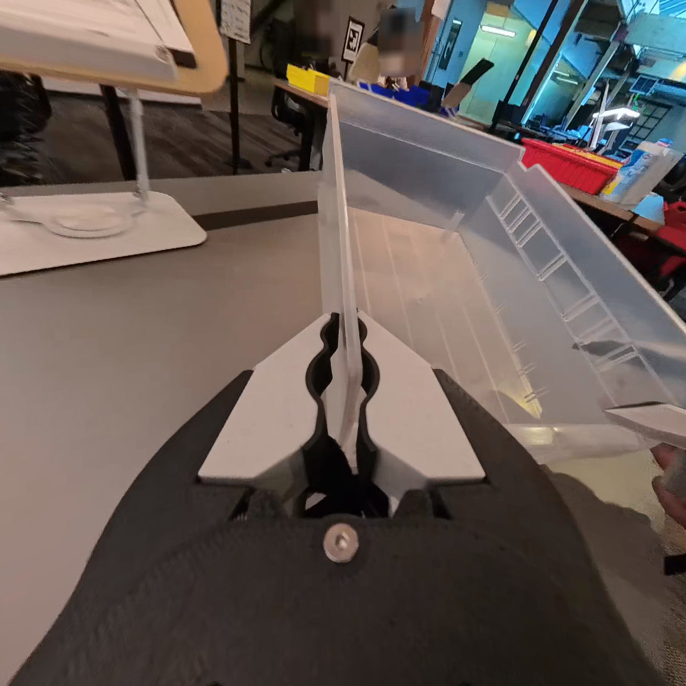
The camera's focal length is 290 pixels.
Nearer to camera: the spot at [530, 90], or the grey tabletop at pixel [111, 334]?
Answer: grey tabletop at pixel [111, 334]
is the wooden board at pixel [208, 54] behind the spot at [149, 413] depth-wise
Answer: Yes
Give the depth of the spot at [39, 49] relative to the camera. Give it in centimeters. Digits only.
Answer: 23
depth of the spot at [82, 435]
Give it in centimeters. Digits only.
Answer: 19
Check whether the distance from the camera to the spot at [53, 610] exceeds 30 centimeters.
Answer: No
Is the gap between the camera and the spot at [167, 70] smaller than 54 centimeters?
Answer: Yes
